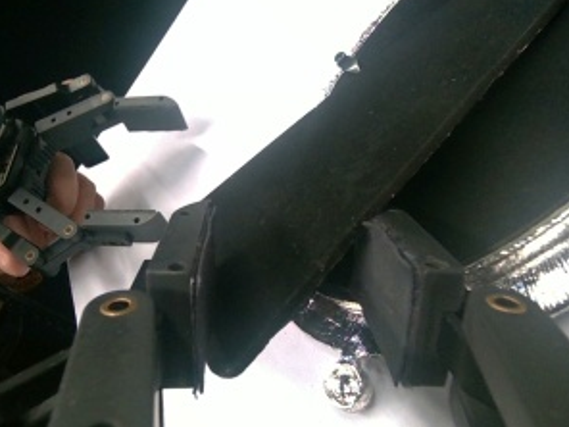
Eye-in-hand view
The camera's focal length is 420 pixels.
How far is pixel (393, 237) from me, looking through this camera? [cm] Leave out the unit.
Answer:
7.9
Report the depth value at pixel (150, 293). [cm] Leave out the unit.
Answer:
6.9
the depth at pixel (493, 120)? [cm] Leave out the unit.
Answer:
10.3
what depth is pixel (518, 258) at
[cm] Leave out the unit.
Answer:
8.5
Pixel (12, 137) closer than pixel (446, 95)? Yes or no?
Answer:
No.
